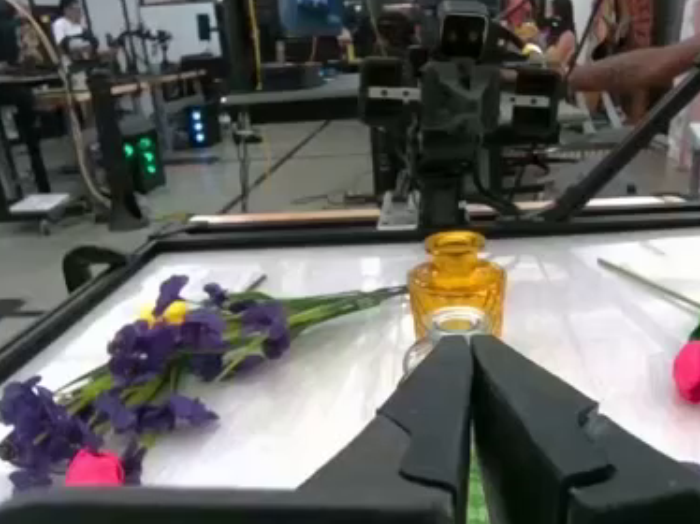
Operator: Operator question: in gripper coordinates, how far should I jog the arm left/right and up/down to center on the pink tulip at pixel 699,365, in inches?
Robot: right 7.0 in and down 5.6 in
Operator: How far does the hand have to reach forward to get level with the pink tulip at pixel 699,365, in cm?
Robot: 26.0 cm
